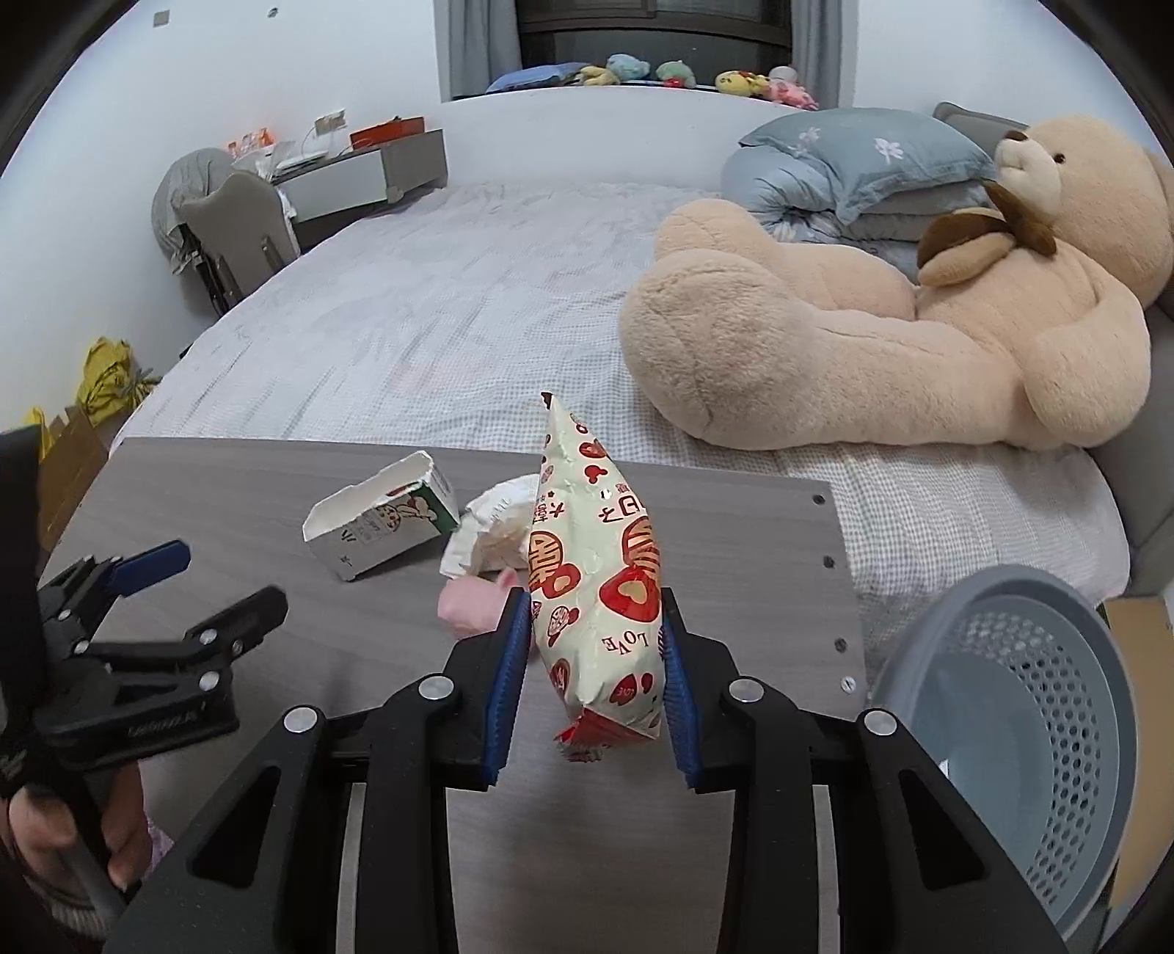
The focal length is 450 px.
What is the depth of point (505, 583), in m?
0.193
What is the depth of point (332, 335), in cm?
62.0
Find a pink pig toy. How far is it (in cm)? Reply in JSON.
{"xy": [474, 608], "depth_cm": 18.5}
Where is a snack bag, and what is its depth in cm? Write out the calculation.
Pixel: (596, 578)
Edges: (528, 579), (659, 569)
Size in the image = √((659 − 528)² + (579 − 569)²) = 131 px
Actual size ≈ 3.5 cm
Depth = focal length × actual size ÷ size in the image = 450 × 3.5 ÷ 131 = 12.0 cm
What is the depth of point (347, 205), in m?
1.094
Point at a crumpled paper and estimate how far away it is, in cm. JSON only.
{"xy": [489, 532], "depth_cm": 20.9}
